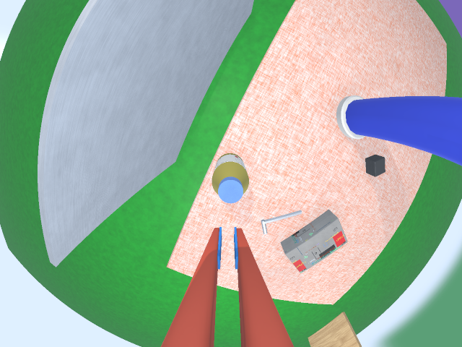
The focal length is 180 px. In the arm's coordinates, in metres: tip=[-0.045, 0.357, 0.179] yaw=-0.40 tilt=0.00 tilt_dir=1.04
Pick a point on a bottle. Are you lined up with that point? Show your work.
Bottle: pixel (230, 175)
Where the gripper would land: (228, 184)
Gap right in the picture: about 0.003 m
Gap up in the picture: about 0.006 m
Picture right, in the arm's axes = (cos(yaw), sin(yaw)) = (cos(-0.40), sin(-0.40)) = (0.921, -0.389)
Picture up, in the arm's axes = (-sin(yaw), cos(yaw)) = (0.389, 0.921)
Move = gap right * picture right + gap up * picture up = 0.003 * (0.921, -0.389) + 0.006 * (0.389, 0.921) = (0.005, 0.004) m
Goal = tip + move = (-0.045, 0.357) + (0.005, 0.004) = (-0.040, 0.361) m
Length of the move = sqrt(0.005^2 + 0.004^2) = 0.006 m
Lined up (within 0.02 m)? 0.006 < 0.02, so yes
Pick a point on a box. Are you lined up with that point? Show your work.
Box: pixel (315, 241)
Where the gripper would land: (228, 184)
Gap right in the picture: about 0.182 m
Gap up in the picture: about -0.156 m
Picture right, in the arm's axes = (cos(yaw), sin(yaw)) = (cos(-0.40), sin(-0.40)) = (0.921, -0.389)
Picture up, in the arm's axes = (-sin(yaw), cos(yaw)) = (0.389, 0.921)
Move = gap right * picture right + gap up * picture up = 0.182 * (0.921, -0.389) + (-0.156) * (0.389, 0.921) = (0.107, -0.214) m
Goal = tip + move = (-0.045, 0.357) + (0.107, -0.214) = (0.062, 0.143) m
Length of the move = sqrt(0.107^2 + (-0.214)^2) = 0.239 m
Lined up (within 0.02 m)? 0.239 >= 0.02, so no
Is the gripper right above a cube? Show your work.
Cube: pixel (375, 165)
Where the gripper would land: (228, 184)
Gap right in the picture: about 0.312 m
Gap up in the picture: about 0.009 m
Picture right, in the arm's axes = (cos(yaw), sin(yaw)) = (cos(-0.40), sin(-0.40)) = (0.921, -0.389)
Picture up, in the arm's axes = (-sin(yaw), cos(yaw)) = (0.389, 0.921)
Move = gap right * picture right + gap up * picture up = 0.312 * (0.921, -0.389) + 0.009 * (0.389, 0.921) = (0.291, -0.113) m
Goal = tip + move = (-0.045, 0.357) + (0.291, -0.113) = (0.246, 0.244) m
Length of the move = sqrt(0.291^2 + (-0.113)^2) = 0.312 m
Lined up (within 0.02 m)? 0.312 >= 0.02, so no
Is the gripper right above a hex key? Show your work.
Hex key: pixel (277, 218)
Where the gripper would land: (228, 184)
Gap right in the picture: about 0.102 m
Gap up in the picture: about -0.115 m
Picture right, in the arm's axes = (cos(yaw), sin(yaw)) = (cos(-0.40), sin(-0.40)) = (0.921, -0.389)
Picture up, in the arm's axes = (-sin(yaw), cos(yaw)) = (0.389, 0.921)
Move = gap right * picture right + gap up * picture up = 0.102 * (0.921, -0.389) + (-0.115) * (0.389, 0.921) = (0.049, -0.146) m
Goal = tip + move = (-0.045, 0.357) + (0.049, -0.146) = (0.004, 0.211) m
Length of the move = sqrt(0.049^2 + (-0.146)^2) = 0.154 m
Lined up (within 0.02 m)? 0.154 >= 0.02, so no
